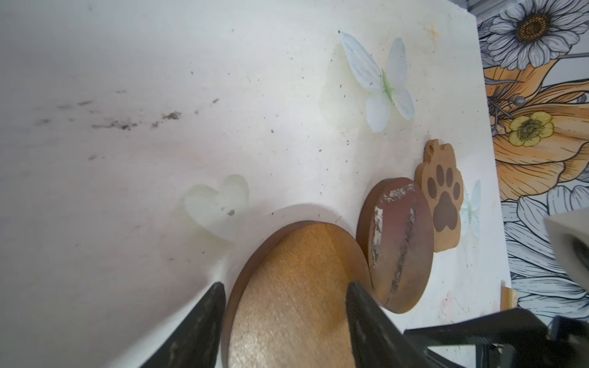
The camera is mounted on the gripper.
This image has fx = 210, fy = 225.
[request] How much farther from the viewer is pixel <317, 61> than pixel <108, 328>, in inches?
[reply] 2.8
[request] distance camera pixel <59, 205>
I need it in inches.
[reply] 3.0
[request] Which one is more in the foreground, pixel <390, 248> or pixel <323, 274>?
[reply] pixel <323, 274>
